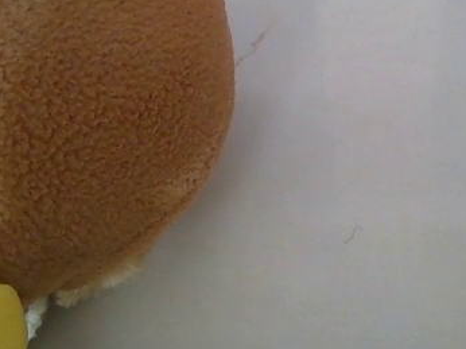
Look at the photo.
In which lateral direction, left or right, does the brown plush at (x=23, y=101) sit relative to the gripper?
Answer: Left.
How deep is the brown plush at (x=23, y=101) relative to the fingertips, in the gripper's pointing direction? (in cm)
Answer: 3.3 cm.
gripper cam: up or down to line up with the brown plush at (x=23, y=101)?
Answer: Up.
